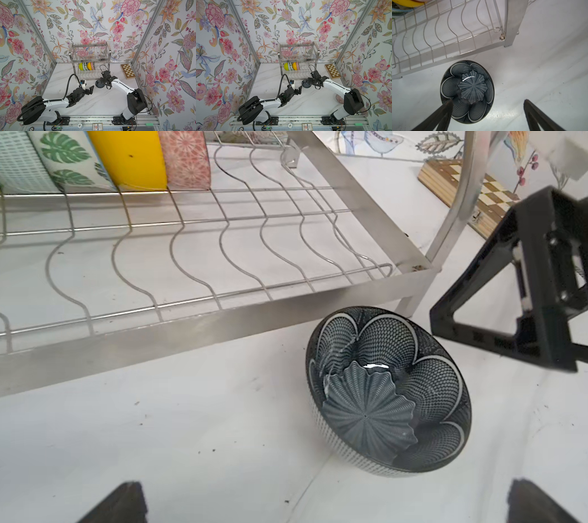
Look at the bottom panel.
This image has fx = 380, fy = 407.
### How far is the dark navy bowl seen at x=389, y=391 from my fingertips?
roughly 20.3 centimetres

